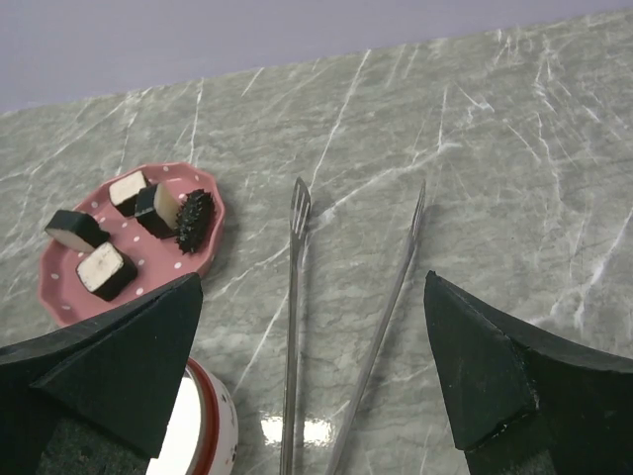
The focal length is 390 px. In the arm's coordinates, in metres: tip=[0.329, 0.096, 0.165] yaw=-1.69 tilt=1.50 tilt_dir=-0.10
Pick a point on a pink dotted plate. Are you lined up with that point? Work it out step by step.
Pink dotted plate: at (159, 259)
Going straight down, the gripper lands at: (369, 389)
Gap right in the image ≈ -0.193 m
Gap up in the image ≈ 0.124 m
Image right, in the arm's axes = (cos(yaw), sin(yaw)) = (cos(-1.69), sin(-1.69)) = (-0.119, -0.993)
Image up, in the arm's axes = (-sin(yaw), cos(yaw)) = (0.993, -0.119)
Move = gap right · image right + gap up · image up = -0.193 · (-0.119, -0.993) + 0.124 · (0.993, -0.119) = (0.146, 0.177) m
Goal = tip + move = (0.329, 0.096) + (0.146, 0.177) = (0.475, 0.273) m
Distance to move = √(0.146² + 0.177²) = 0.229 m
Lined up (within 0.02 m)? 0.229 ≥ 0.02, so no
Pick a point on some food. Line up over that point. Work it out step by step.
Food: at (75, 230)
Going straight down, the gripper lands at: (369, 389)
Gap right in the image ≈ -0.263 m
Gap up in the image ≈ 0.142 m
Image right, in the arm's axes = (cos(yaw), sin(yaw)) = (cos(-1.69), sin(-1.69)) = (-0.119, -0.993)
Image up, in the arm's axes = (-sin(yaw), cos(yaw)) = (0.993, -0.119)
Move = gap right · image right + gap up · image up = -0.263 · (-0.119, -0.993) + 0.142 · (0.993, -0.119) = (0.172, 0.244) m
Goal = tip + move = (0.329, 0.096) + (0.172, 0.244) = (0.501, 0.340) m
Distance to move = √(0.172² + 0.244²) = 0.299 m
Lined up already (within 0.02 m)? 0.299 ≥ 0.02, so no
